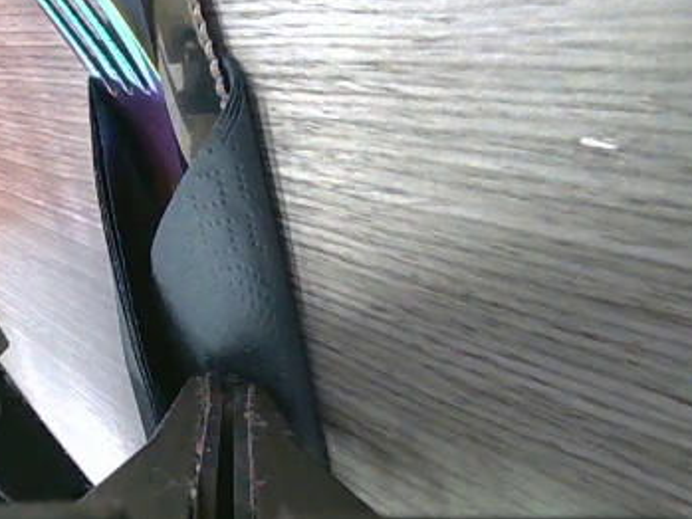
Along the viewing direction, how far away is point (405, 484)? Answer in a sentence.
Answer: The distance between the camera and point (405, 484) comes out to 136 mm.
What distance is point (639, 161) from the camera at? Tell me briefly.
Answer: The picture puts point (639, 161) at a depth of 86 mm.
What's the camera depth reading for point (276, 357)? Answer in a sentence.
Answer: In this image, the depth of point (276, 357) is roughly 141 mm.
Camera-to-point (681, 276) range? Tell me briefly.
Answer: In camera coordinates, point (681, 276) has a depth of 87 mm.
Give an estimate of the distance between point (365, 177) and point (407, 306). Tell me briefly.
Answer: The distance from point (365, 177) to point (407, 306) is 21 mm.
